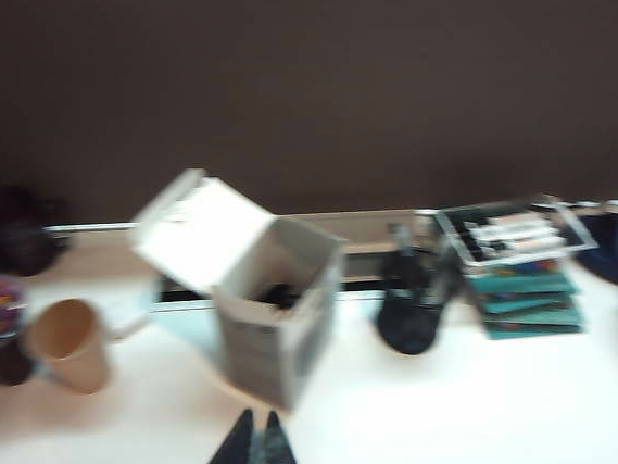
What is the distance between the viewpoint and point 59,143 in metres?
0.63

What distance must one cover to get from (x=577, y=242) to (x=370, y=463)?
38.1 centimetres

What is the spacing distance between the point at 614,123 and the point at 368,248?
14.61 inches

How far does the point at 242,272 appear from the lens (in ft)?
1.67

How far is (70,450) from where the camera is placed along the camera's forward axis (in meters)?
0.52

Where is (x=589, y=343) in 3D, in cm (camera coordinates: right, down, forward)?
(35.0, 14.0, 62.1)

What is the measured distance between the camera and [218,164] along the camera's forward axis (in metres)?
0.67

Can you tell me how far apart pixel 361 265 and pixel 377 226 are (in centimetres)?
6.6

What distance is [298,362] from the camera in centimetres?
50.3

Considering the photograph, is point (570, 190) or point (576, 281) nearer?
point (576, 281)

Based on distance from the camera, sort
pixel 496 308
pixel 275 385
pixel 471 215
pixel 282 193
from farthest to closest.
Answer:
1. pixel 282 193
2. pixel 471 215
3. pixel 496 308
4. pixel 275 385

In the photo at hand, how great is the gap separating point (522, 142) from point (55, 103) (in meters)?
0.60

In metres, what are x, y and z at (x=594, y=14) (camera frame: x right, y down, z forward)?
(0.324, -0.247, 0.562)

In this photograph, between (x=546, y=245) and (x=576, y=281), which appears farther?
(x=576, y=281)

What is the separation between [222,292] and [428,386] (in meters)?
0.29

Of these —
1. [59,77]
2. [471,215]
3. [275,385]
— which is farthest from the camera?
[471,215]

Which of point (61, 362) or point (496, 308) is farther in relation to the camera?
point (496, 308)

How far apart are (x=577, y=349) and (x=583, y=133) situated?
0.29 metres

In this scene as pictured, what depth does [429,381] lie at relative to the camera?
578 mm

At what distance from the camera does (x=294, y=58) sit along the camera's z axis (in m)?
0.57

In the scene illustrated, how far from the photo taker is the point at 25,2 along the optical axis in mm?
508

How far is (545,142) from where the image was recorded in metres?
0.69

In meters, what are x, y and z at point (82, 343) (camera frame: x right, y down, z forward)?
(-0.257, 0.127, 0.560)
